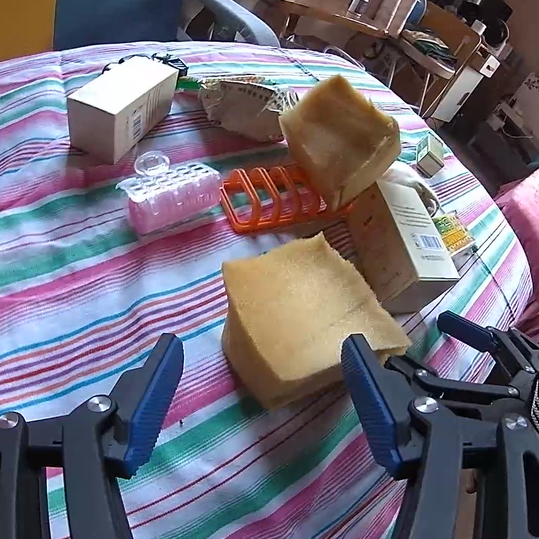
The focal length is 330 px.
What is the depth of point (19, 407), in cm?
12.6
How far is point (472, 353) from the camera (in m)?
0.251
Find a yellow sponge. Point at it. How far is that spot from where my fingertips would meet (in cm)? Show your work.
Where the fingertips would meet: pixel (260, 337), depth: about 13.1 cm
Yellow sponge: pixel (296, 299), depth: about 15.9 cm
Ahead = object depth - fingertip depth = 15.9 - 13.1 = 2.8 cm
Right of the fingertips: about 1.7 cm
Down from the fingertips: about -1.1 cm
Distance = sqrt(ahead^2 + right^2 + down^2) = sqrt(2.8^2 + 1.7^2 + (-1.1)^2) = 3.5 cm
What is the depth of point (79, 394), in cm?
14.5
